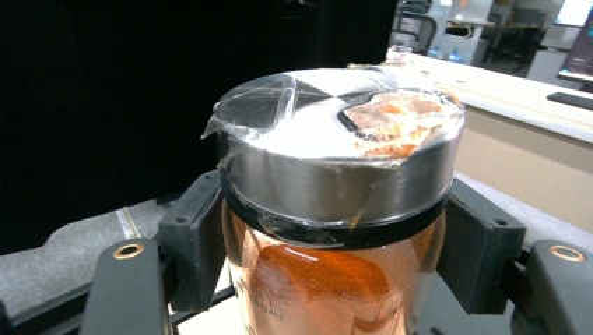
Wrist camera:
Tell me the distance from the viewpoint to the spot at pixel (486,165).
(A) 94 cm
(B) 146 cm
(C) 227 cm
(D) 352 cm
B
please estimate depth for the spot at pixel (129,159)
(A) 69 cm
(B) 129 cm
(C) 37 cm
B
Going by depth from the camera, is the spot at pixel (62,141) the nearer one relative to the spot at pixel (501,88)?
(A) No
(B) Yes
B
